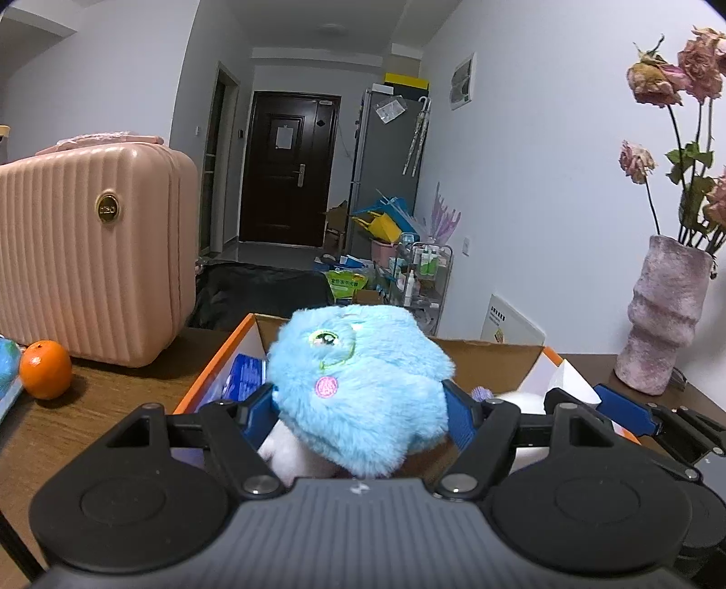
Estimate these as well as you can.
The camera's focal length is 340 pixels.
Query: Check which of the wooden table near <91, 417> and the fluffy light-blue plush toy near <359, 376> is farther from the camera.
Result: The wooden table
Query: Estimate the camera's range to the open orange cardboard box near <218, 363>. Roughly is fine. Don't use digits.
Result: Two hundred thirty-six millimetres
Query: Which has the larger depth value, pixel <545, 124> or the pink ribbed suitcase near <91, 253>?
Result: Pixel <545, 124>
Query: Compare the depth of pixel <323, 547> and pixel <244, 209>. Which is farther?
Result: Pixel <244, 209>
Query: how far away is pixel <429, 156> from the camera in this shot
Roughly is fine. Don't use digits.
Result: Two thousand four hundred seventy-one millimetres
